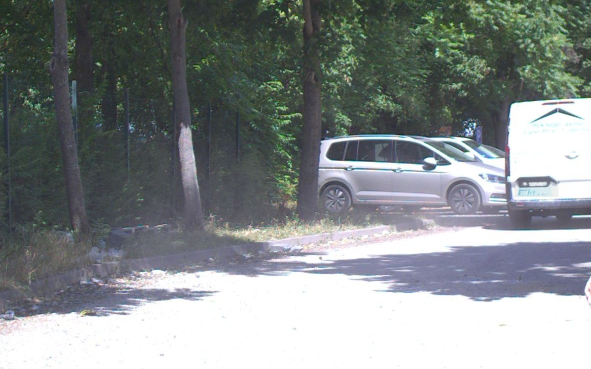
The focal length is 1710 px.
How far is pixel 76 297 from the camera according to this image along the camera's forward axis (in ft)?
52.3

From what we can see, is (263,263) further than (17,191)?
Yes

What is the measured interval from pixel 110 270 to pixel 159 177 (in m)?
6.87

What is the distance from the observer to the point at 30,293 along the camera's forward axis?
1525 cm

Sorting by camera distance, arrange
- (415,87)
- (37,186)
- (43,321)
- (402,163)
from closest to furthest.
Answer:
(43,321), (37,186), (402,163), (415,87)

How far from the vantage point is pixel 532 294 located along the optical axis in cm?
1600

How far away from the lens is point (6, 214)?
17967 millimetres

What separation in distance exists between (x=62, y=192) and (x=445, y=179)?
15529 millimetres

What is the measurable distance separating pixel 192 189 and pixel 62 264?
979 centimetres

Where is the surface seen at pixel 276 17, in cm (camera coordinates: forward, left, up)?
(2818, 32, 274)

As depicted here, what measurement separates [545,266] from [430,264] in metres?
1.34

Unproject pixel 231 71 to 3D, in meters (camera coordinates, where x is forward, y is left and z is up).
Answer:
(35.16, 1.31, 2.32)

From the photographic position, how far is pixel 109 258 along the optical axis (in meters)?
18.1

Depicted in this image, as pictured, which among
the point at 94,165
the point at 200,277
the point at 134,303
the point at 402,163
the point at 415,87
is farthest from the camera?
the point at 415,87

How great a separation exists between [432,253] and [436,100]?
71.5 feet

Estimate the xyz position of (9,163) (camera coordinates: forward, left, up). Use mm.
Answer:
(17767, 2980, 221)

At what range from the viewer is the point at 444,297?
1568 cm

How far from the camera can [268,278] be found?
18.0 m

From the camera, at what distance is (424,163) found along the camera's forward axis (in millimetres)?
34863

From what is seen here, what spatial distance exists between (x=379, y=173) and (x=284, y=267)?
15980 mm

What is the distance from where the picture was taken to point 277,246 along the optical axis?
21934mm

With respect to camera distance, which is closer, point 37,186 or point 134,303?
point 134,303

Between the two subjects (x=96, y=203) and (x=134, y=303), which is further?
(x=96, y=203)
